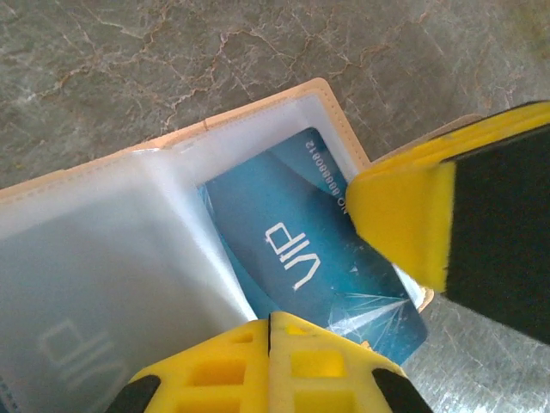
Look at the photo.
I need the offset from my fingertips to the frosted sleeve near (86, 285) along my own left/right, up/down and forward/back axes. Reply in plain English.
4.8 centimetres to the left, 1.7 centimetres up and 0.2 centimetres back from the fingertips.

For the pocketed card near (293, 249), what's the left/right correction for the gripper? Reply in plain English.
Should be 0.6 centimetres to the right.

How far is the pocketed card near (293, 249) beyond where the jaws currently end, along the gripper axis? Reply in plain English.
About 2.0 centimetres, forward only.

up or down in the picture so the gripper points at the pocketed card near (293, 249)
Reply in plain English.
Shift up.

